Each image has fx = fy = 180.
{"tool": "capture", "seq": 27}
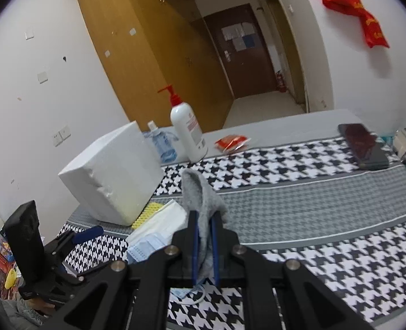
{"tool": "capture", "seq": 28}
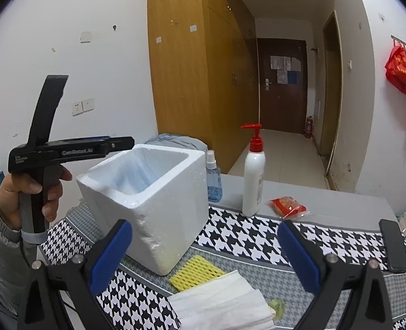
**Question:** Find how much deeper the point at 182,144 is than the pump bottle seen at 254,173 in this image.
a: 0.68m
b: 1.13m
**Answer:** b: 1.13m

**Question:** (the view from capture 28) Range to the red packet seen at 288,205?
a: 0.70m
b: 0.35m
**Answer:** b: 0.35m

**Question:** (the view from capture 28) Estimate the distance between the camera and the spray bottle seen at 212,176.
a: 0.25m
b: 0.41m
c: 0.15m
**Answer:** b: 0.41m

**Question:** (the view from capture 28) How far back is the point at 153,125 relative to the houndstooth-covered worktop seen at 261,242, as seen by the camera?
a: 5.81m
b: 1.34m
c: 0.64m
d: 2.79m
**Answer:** b: 1.34m

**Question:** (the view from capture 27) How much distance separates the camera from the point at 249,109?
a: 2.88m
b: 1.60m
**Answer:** a: 2.88m

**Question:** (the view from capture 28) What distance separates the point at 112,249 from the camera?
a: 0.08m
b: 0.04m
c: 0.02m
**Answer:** a: 0.08m

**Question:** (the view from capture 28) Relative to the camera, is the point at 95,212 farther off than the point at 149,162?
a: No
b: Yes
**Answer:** a: No

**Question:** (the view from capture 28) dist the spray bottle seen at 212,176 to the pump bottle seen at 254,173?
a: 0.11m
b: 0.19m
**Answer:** a: 0.11m

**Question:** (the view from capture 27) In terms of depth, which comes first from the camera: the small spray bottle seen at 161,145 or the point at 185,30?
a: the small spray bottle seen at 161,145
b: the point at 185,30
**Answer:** a: the small spray bottle seen at 161,145

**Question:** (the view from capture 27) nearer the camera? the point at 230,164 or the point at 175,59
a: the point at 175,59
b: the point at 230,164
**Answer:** b: the point at 230,164

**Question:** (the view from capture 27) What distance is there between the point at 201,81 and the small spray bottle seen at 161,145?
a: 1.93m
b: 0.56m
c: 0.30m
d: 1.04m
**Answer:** a: 1.93m

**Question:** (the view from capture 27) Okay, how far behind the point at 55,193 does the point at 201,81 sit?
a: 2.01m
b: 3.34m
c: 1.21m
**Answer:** c: 1.21m

